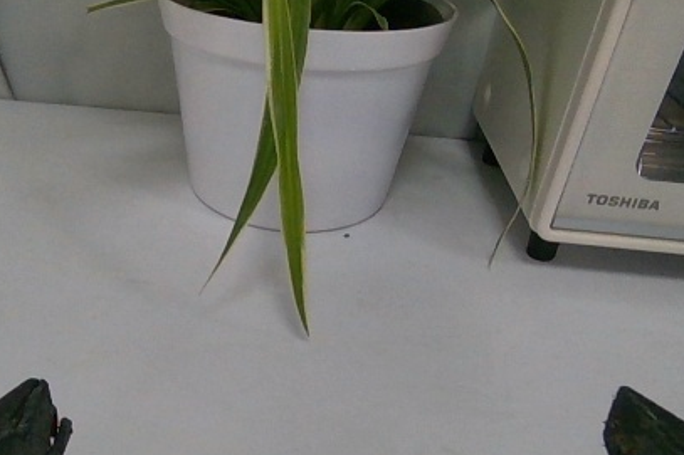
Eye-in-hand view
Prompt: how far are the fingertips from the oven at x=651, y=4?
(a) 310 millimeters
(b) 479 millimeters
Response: a

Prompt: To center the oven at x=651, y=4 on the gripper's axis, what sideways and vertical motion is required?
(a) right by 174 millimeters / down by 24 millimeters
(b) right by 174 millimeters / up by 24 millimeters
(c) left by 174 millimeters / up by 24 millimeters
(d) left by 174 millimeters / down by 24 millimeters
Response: b

